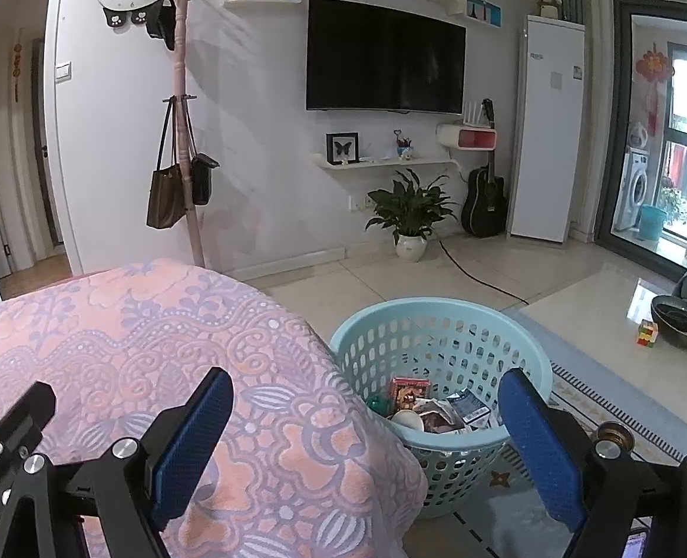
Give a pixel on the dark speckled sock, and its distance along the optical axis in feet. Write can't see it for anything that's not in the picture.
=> can't see it
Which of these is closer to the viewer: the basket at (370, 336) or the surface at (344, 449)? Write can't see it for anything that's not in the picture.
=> the surface at (344, 449)
